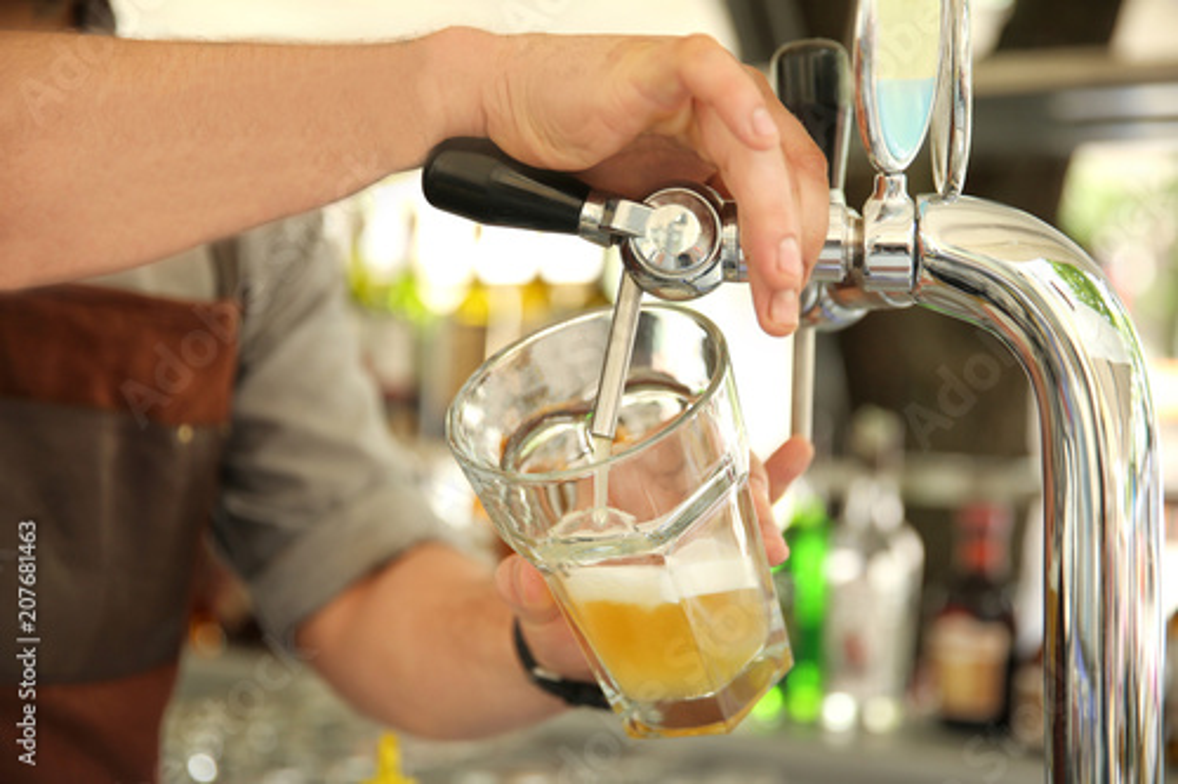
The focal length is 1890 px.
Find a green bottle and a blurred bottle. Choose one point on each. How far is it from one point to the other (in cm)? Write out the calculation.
Green bottle: at (804, 603), depth ≈ 175.4 cm
Blurred bottle: at (872, 587), depth ≈ 167.3 cm
Difference across the image ≈ 5.6 cm
Depth difference = 175.4 − 167.3 = 8.1 cm
Total distance = √(difference across the image² + depth difference²) = √(5.6² + 8.1²) = 9.8 cm
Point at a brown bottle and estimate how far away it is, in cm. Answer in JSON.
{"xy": [974, 625], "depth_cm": 164.9}
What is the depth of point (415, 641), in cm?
124.0
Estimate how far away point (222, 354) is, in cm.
125.3
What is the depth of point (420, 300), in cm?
222.6
